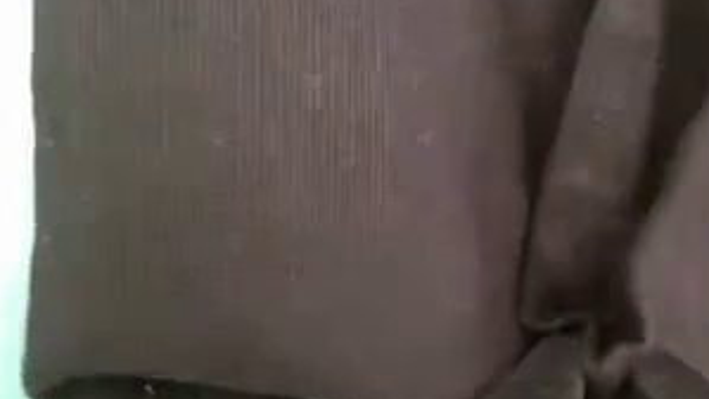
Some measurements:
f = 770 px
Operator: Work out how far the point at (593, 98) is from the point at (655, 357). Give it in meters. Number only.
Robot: 0.050
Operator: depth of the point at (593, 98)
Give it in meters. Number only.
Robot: 0.126
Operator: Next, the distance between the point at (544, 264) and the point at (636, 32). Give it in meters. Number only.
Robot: 0.044
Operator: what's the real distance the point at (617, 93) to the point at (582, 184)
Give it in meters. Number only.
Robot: 0.017
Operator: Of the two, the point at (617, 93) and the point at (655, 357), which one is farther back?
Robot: point at (617, 93)
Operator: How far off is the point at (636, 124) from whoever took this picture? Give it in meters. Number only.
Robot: 0.126
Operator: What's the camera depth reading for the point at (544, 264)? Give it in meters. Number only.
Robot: 0.121
